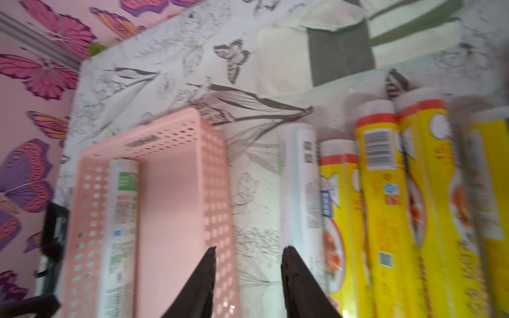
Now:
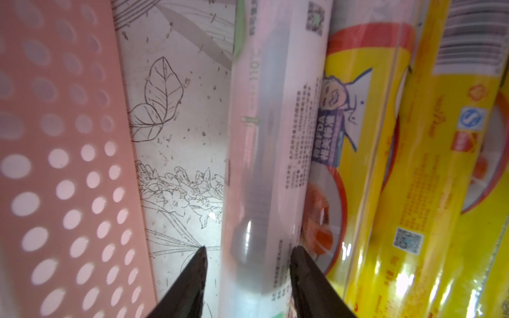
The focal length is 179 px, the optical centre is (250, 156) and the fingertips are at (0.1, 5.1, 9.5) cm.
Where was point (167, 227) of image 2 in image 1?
[248, 267]
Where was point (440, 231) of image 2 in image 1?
[400, 250]
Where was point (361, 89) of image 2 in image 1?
[334, 180]
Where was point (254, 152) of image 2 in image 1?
[290, 212]
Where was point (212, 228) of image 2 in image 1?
[274, 267]
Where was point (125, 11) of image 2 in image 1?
[231, 156]
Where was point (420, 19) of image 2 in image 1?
[356, 149]
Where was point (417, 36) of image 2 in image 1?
[357, 156]
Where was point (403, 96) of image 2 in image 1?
[360, 181]
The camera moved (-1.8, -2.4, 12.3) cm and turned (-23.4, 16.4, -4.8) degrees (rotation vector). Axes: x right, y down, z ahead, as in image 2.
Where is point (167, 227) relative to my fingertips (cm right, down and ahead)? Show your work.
Match in image 1: (248, 267)
Lens distortion: small, but non-square pixels can throw off triangulation
Estimated depth ~ 14.7 cm
Right of the camera ~ -6.8 cm
Down from the camera ~ 5.5 cm
Offset = (right, down, depth) - fingertips = (-6.8, 5.5, 14.7) - (0.1, 5.1, 9.5) = (-6.9, 0.4, 5.2) cm
Between the fingers? no
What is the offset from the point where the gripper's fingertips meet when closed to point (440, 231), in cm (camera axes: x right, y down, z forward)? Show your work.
Match in image 1: (400, 250)
Lens distortion: small
With the camera's turn undone = (400, 250) rotated by (23.4, -16.4, 4.8) degrees = (314, 169)
Parallax in x = 314 - 440 = -126 px
Pixels from centre = 314 - 250 = 64 px
Depth = (focal length * move right - pixels from centre * move ahead) / parallax = (179 * (-1.8) - 64 * 12.3) / (-126) = (-322.2 - 787.2) / (-126) = -1109.4 / (-126) = 8.8 cm
Right of the camera ~ 9.4 cm
Down from the camera ~ 3.5 cm
Offset = (right, down, depth) - fingertips = (9.4, 3.5, 8.8) - (0.1, 5.1, 9.5) = (9.3, -1.6, -0.7) cm
Between the fingers? no
